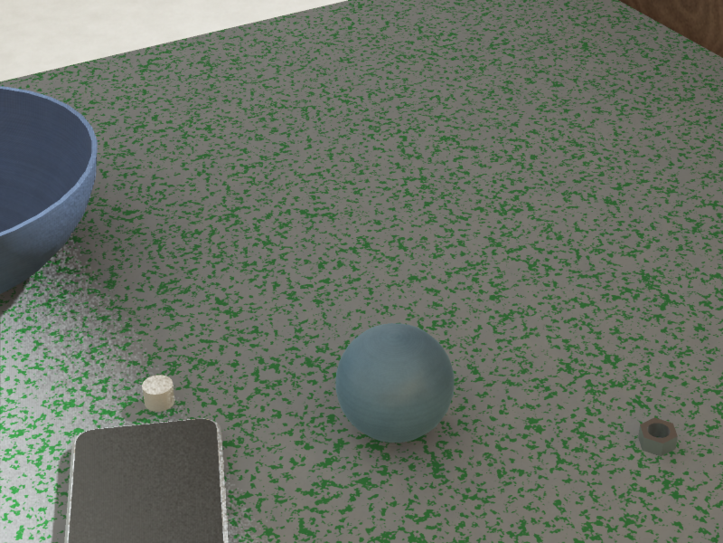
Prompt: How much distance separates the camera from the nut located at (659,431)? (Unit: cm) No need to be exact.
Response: About 62 cm.

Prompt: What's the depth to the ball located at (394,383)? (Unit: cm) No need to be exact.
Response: About 59 cm.

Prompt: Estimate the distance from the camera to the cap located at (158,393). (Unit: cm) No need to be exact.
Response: About 64 cm.

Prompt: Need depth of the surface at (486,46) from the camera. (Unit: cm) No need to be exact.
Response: About 99 cm.

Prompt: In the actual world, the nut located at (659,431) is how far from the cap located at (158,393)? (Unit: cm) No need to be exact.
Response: About 25 cm.

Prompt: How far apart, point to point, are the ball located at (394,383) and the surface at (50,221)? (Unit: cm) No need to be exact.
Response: About 21 cm.

